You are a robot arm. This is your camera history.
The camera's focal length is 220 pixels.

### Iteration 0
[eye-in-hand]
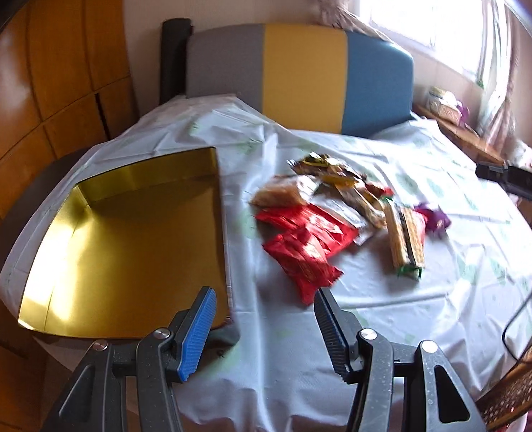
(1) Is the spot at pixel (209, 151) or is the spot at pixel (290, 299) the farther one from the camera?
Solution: The spot at pixel (209, 151).
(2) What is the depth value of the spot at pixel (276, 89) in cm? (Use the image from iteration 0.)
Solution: Approximately 87.6 cm.

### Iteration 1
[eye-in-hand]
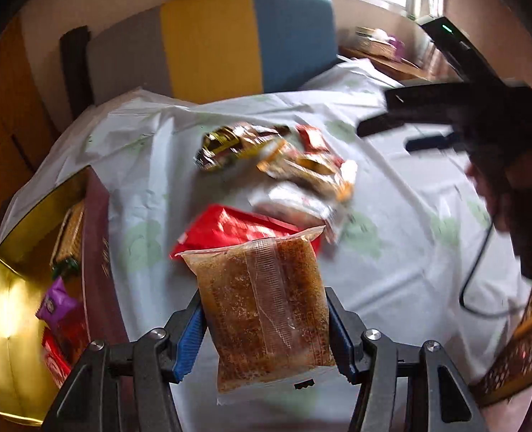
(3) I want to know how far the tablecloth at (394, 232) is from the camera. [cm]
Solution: Approximately 19.7 cm.
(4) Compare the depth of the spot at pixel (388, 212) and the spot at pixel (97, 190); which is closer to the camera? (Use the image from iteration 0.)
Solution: The spot at pixel (388, 212).
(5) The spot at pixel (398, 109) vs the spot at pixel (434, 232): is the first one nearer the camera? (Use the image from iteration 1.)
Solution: Yes.
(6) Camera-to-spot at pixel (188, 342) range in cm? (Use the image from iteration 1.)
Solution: Approximately 7.3 cm.
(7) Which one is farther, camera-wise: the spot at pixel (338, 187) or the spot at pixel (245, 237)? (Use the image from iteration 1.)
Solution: The spot at pixel (338, 187).
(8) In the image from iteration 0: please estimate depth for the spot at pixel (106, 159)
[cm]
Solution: Approximately 43.2 cm.
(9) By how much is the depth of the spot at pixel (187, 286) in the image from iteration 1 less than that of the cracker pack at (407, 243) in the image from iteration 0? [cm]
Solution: 5.2 cm.
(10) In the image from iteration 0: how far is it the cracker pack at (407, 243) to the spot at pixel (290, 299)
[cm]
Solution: Approximately 15.3 cm.
